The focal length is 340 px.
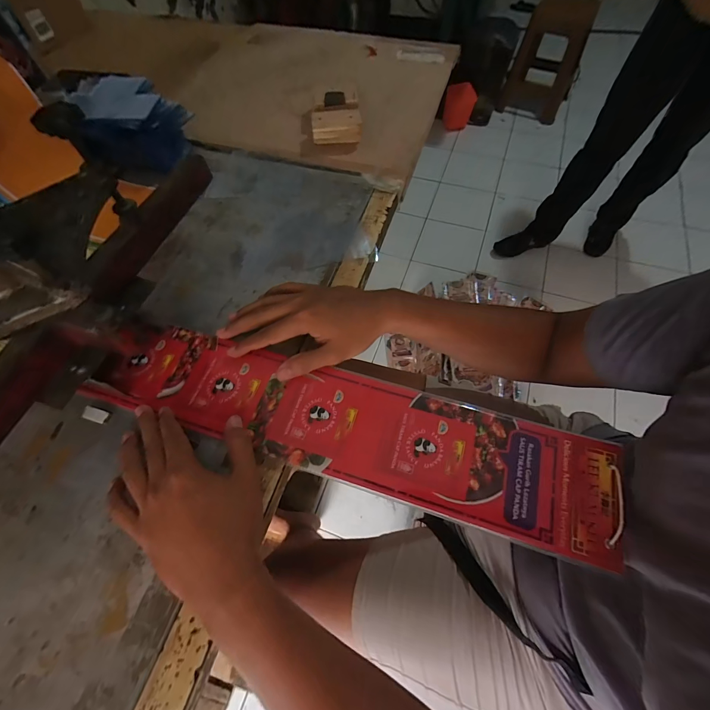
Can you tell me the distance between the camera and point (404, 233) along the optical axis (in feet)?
5.606

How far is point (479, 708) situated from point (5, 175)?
914 millimetres

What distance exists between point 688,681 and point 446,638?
11.83 inches

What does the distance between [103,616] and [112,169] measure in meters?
0.588

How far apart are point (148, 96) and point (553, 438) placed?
710mm

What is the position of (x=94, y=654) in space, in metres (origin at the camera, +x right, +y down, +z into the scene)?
(-0.200, 0.230, 0.259)

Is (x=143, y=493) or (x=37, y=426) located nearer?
(x=143, y=493)

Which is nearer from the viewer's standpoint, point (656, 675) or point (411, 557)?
point (656, 675)

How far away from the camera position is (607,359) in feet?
1.134

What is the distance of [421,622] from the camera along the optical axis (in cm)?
44.7

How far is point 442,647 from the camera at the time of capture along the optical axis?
1.415 ft

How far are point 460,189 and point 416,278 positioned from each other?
757 millimetres

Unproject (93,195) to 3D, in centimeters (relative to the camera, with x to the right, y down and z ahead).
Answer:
(-23.6, -14.3, 30.4)

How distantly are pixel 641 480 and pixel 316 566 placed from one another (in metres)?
0.471

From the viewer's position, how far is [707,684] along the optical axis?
18.8 centimetres

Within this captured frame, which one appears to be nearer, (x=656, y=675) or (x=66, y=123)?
(x=656, y=675)

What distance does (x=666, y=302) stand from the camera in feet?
0.976

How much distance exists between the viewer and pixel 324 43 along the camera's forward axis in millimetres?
711

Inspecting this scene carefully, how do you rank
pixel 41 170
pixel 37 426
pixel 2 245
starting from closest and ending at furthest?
pixel 2 245
pixel 37 426
pixel 41 170

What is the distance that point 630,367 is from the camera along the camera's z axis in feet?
1.075

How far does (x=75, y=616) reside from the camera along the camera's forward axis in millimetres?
272

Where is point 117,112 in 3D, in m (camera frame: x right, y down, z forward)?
(-0.348, -0.354, 0.493)

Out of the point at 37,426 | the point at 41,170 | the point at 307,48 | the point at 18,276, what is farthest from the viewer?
the point at 307,48
